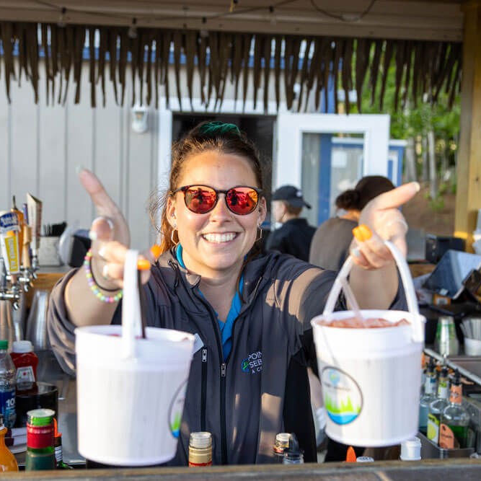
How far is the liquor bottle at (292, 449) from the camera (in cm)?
151.7
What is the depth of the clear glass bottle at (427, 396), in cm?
312.7
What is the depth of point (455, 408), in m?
2.797
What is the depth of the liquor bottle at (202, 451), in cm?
142.1
